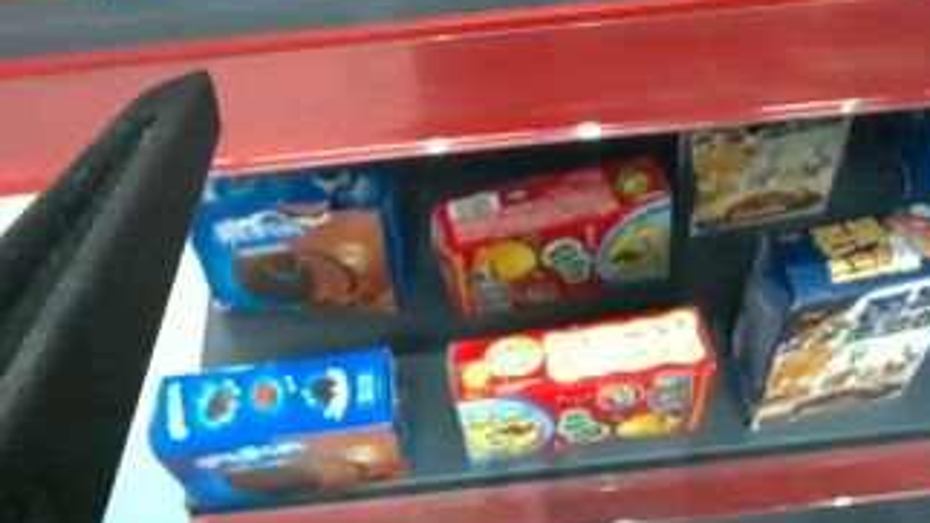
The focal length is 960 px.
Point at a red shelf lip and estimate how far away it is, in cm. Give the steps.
Location: (787, 50)
Edges: (560, 5), (573, 138)
Size in pixels = √((573 − 560)² + (138 − 5)²) = 134 px
Physical size ≈ 4.0 cm
Depth = focal length × physical size / size in pixels = 960 × 4.0 / 134 = 28.7 cm
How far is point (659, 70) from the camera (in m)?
0.27
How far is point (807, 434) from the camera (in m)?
0.57
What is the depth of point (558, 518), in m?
0.59
